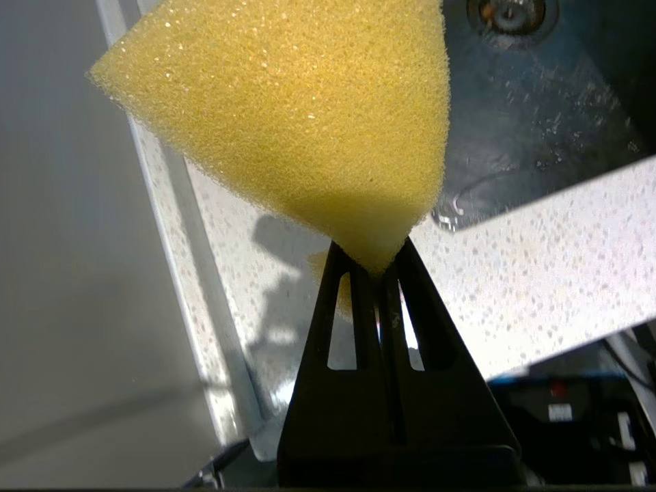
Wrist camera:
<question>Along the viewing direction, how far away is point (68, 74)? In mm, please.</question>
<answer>359 mm from the camera.</answer>
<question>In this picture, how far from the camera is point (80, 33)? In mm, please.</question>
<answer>Around 391 mm.</answer>
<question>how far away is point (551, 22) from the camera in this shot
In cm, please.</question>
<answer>Maybe 57.9 cm.</answer>
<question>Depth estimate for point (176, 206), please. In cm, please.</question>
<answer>It's roughly 28.7 cm from the lens.</answer>
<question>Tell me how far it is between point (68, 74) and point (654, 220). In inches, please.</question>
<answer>roughly 17.6 in</answer>
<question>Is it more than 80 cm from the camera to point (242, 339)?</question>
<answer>no</answer>
